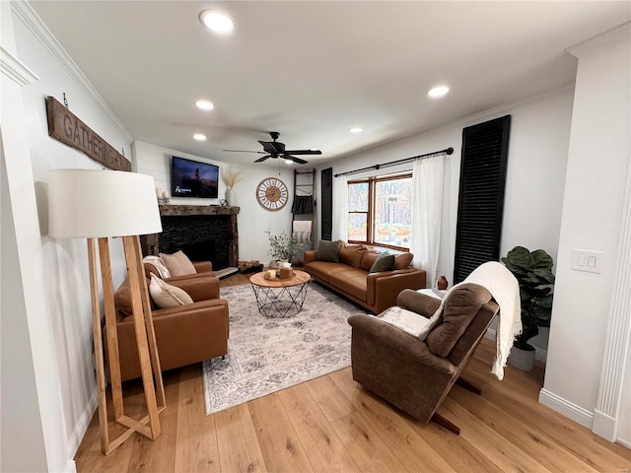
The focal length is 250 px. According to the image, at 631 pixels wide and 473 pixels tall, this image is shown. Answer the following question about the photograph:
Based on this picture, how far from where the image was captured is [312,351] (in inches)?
97.5

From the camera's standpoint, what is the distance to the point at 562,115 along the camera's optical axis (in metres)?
2.18

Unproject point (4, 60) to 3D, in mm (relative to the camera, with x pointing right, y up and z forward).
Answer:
(-1225, 693, 989)

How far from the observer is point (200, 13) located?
1.28 m

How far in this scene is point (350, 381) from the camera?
207 cm

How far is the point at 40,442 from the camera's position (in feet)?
3.72

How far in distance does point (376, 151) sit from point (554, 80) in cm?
242

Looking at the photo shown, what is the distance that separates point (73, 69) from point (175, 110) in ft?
2.93

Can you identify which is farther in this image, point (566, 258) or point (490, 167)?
point (490, 167)

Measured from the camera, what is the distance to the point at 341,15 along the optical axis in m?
1.28

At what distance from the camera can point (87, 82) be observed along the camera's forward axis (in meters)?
1.95

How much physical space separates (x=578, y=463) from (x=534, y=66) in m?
2.52

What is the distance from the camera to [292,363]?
229 centimetres

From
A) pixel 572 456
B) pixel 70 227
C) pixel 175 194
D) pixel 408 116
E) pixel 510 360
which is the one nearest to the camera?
pixel 70 227

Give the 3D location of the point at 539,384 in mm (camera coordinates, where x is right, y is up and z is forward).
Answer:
(1814, -1200, 2031)

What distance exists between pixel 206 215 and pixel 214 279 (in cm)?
242

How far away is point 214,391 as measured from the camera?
76.5 inches

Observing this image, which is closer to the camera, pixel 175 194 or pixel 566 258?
pixel 566 258

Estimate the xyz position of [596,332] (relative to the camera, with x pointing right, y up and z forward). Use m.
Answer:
(1.78, -0.61, 1.59)

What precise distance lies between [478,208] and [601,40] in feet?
5.11

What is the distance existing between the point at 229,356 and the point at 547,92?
3.76m

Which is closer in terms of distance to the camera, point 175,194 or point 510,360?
point 510,360

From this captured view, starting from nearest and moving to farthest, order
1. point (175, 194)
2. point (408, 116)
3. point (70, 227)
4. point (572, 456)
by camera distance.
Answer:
point (70, 227)
point (572, 456)
point (408, 116)
point (175, 194)
